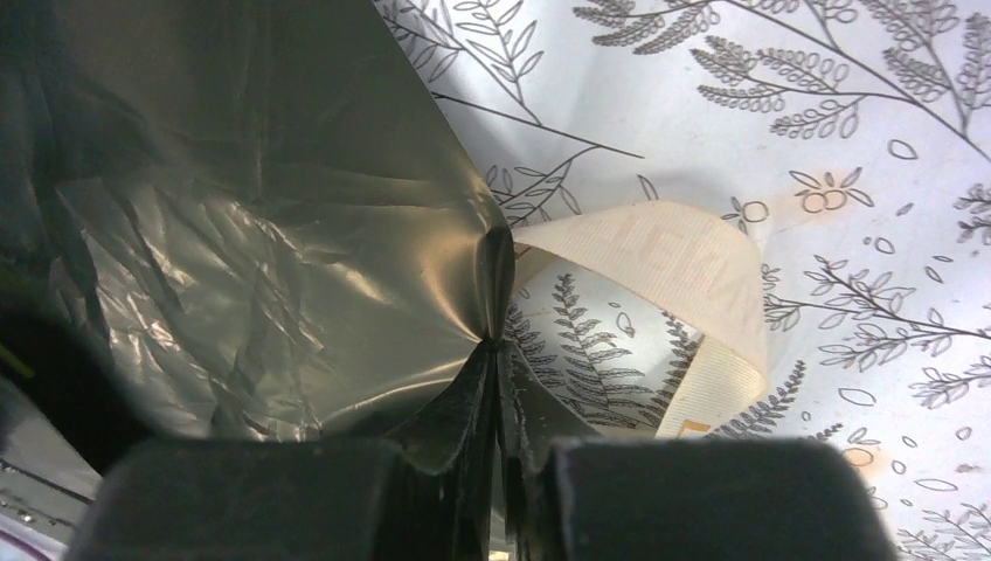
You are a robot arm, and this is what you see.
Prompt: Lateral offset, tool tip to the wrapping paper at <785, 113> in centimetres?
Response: right 6.3 cm

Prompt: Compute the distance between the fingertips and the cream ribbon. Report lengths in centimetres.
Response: roughly 5.4 cm

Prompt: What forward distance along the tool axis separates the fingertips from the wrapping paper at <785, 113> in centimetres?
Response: roughly 1.7 cm

